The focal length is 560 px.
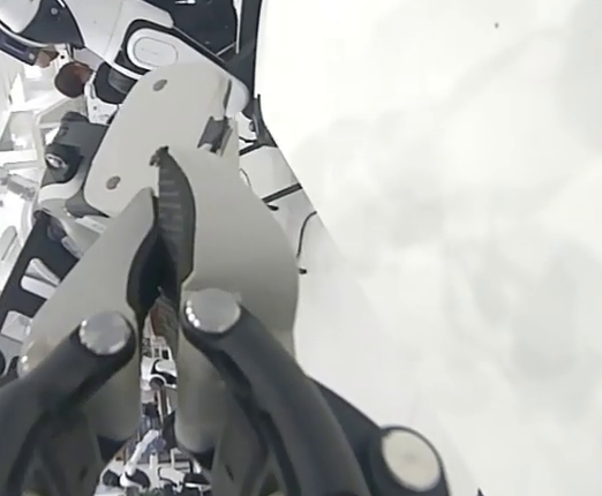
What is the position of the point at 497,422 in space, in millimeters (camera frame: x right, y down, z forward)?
(81, 75, 268)

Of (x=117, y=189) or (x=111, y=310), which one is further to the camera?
(x=117, y=189)

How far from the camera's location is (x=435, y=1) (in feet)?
0.877

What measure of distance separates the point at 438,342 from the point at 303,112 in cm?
23.2

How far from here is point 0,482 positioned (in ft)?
0.200

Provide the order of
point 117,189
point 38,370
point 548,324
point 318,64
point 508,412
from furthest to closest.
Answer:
point 318,64 > point 508,412 > point 548,324 > point 117,189 > point 38,370

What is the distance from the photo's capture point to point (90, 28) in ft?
4.979

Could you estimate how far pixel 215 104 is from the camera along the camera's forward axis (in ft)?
0.515

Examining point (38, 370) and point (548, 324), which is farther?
point (548, 324)

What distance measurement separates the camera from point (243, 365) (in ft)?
0.257

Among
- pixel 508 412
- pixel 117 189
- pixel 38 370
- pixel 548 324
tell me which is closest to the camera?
pixel 38 370

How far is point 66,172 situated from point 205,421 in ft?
0.436

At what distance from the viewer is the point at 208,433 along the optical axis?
92 millimetres

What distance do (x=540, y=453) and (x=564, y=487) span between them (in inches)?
0.52

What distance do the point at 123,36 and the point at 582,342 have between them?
167.8cm

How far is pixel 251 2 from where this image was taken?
6.073ft

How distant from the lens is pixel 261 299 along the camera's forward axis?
0.094 meters

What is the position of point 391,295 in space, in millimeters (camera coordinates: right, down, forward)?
(51, 26, 346)

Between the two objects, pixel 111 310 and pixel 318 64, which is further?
pixel 318 64

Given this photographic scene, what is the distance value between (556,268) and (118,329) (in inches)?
7.36

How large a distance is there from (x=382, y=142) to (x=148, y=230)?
0.252 m

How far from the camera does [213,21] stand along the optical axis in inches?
86.28

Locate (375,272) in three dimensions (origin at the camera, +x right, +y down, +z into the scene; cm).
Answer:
(4.4, 1.3, 36.1)
